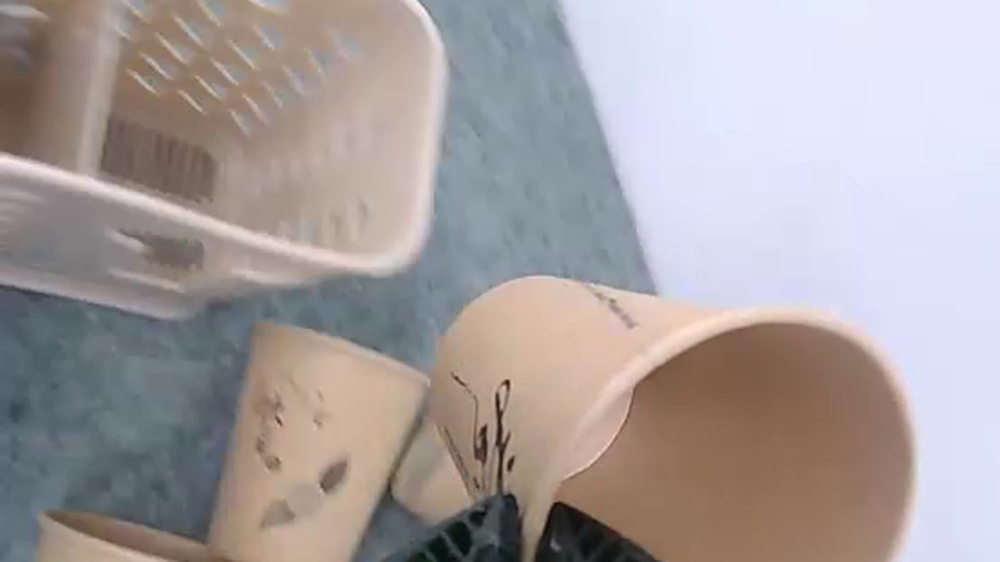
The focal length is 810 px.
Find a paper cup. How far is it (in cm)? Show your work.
Pixel: (328, 411)
Opposite edges: (233, 433), (386, 484)
Apparent span = √((386 - 233)² + (484 - 433)²) = 161 px
Real span ≈ 5.9 cm
Depth = focal length × real span / apparent span = 810 × 5.9 / 161 = 29.7 cm
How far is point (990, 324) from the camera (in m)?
0.391
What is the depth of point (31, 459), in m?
0.286
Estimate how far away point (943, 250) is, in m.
0.391
